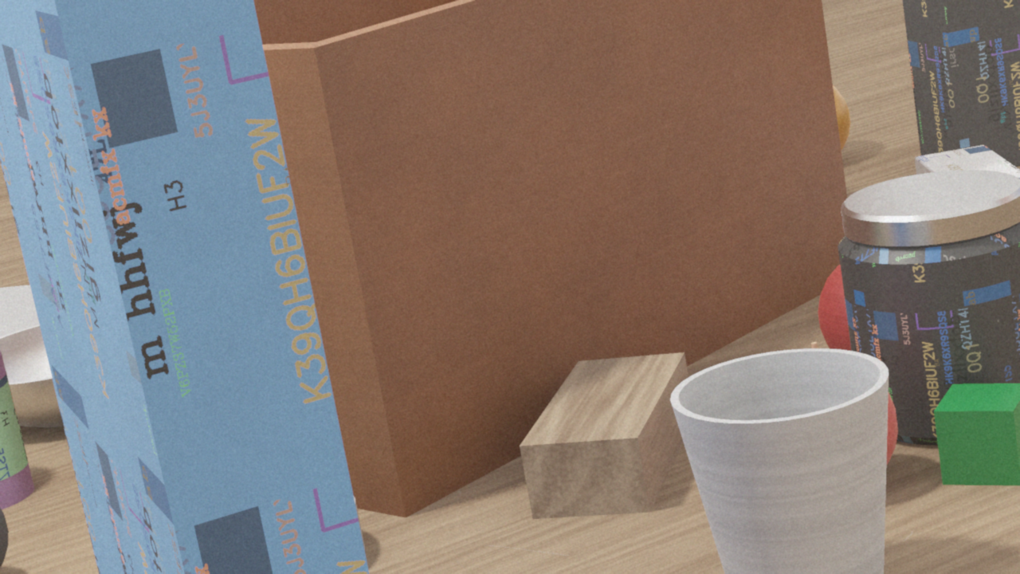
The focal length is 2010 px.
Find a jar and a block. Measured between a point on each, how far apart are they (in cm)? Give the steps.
Jar: pixel (934, 285), depth ≈ 87.2 cm
Block: pixel (605, 438), depth ≈ 87.8 cm
Gap in the image plane ≈ 15.7 cm
Depth gap = 87.8 − 87.2 = 0.6 cm
Total distance = √(gap in the image plane² + depth gap²) = √(15.7² + 0.6²) = 15.7 cm
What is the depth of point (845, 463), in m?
0.723
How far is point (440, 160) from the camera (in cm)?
92.9
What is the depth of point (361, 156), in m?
0.893
